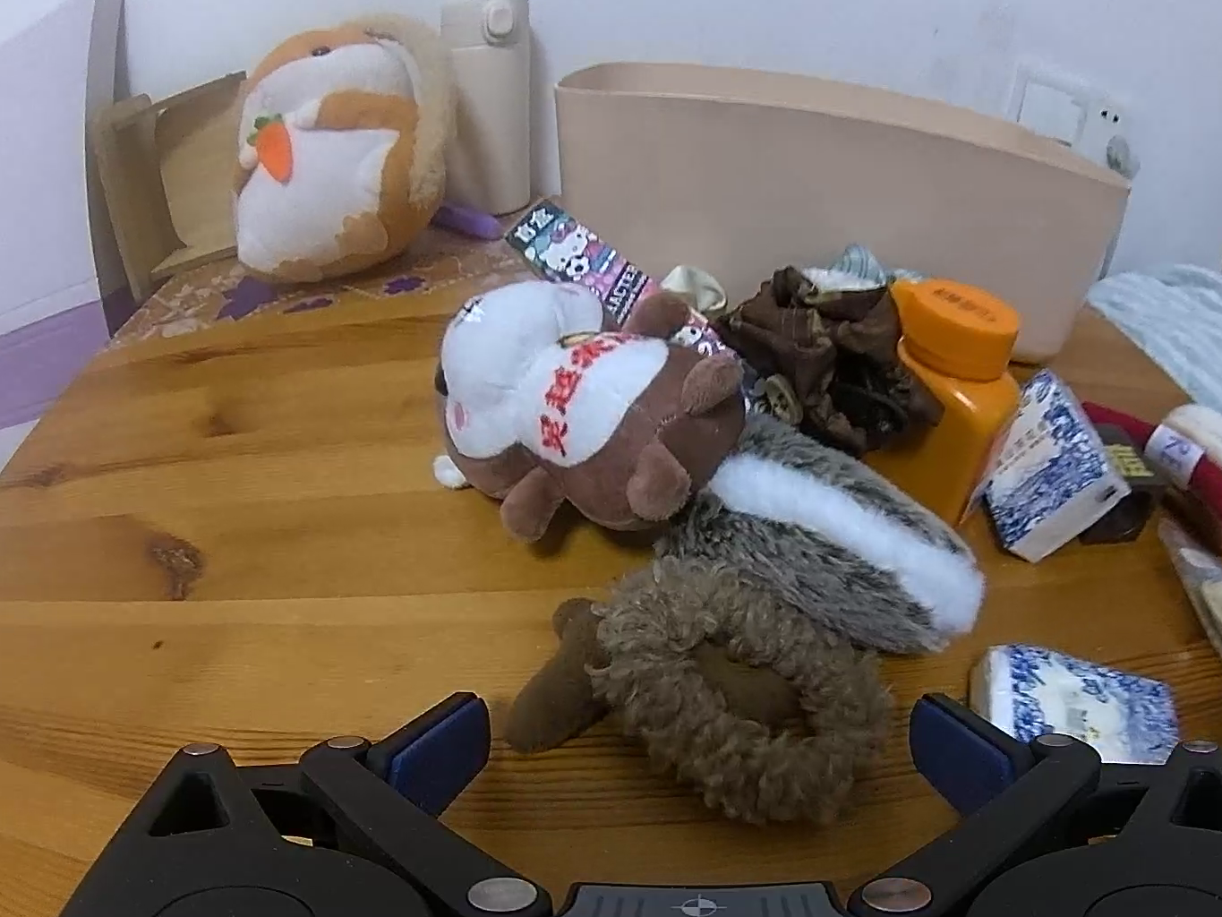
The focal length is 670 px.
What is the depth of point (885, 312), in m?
0.167
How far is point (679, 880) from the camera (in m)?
0.139
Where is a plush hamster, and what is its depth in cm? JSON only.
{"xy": [555, 408], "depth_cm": 17.2}
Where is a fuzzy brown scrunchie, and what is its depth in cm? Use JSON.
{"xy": [754, 773], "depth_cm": 14.0}
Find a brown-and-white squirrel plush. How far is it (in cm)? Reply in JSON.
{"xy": [346, 114], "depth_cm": 27.8}
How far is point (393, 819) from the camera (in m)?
0.073
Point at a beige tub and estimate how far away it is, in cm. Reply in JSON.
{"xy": [739, 175], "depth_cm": 24.8}
